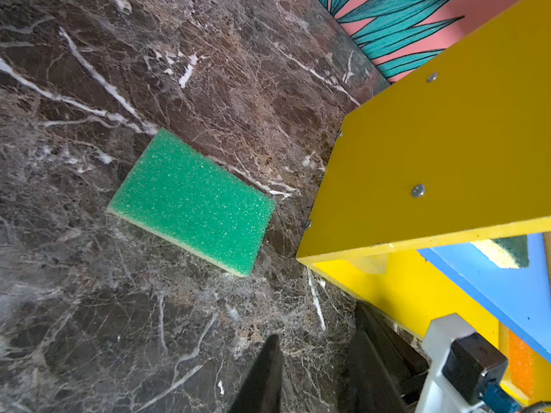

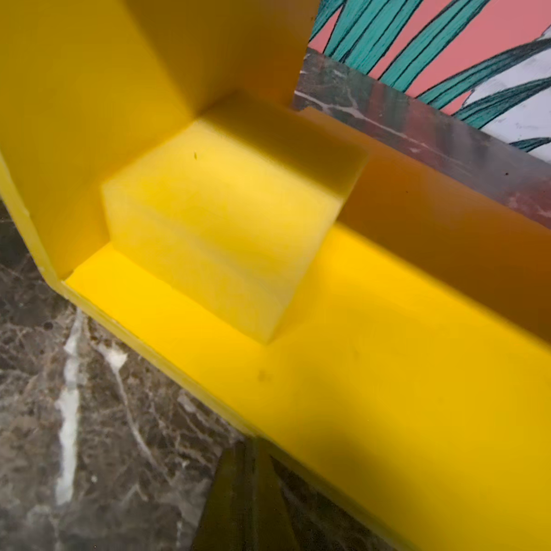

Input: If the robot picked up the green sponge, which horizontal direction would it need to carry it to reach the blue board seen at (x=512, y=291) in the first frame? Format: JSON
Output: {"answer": "right"}
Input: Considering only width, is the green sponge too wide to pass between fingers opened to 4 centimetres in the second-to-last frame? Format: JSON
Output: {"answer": true}
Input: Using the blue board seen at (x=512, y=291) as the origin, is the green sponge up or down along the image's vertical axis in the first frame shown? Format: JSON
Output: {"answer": "up"}
